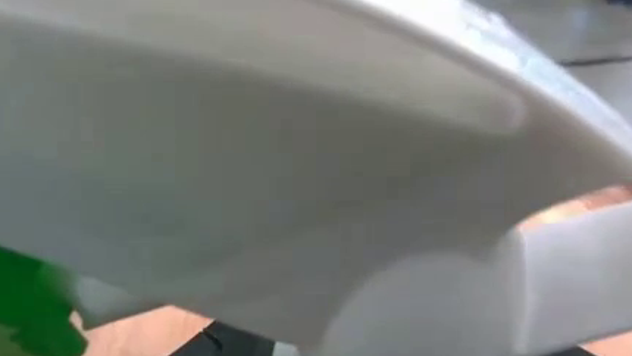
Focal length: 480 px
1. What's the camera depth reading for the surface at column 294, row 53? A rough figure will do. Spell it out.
five centimetres
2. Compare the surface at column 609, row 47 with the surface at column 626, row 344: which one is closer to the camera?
the surface at column 626, row 344
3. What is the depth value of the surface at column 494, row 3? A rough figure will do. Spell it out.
three hundred fifty-five centimetres
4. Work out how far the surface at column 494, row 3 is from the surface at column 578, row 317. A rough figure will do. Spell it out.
three hundred ninety-three centimetres
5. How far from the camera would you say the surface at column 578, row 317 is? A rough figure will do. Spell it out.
six centimetres
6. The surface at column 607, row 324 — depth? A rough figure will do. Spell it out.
six centimetres
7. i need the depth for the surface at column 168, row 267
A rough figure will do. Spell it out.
six centimetres
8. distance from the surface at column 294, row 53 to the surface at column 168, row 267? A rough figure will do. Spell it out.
three centimetres
